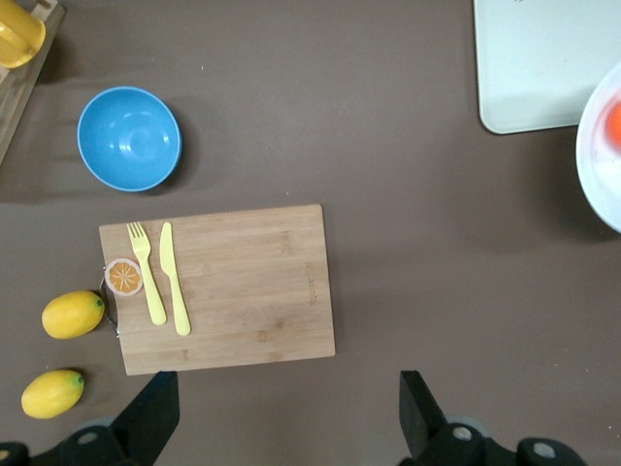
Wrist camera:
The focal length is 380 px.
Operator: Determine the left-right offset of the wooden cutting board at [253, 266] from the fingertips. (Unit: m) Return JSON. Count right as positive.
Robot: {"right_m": -0.080}
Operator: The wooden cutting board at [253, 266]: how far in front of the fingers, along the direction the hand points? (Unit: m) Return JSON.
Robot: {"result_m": 0.399}
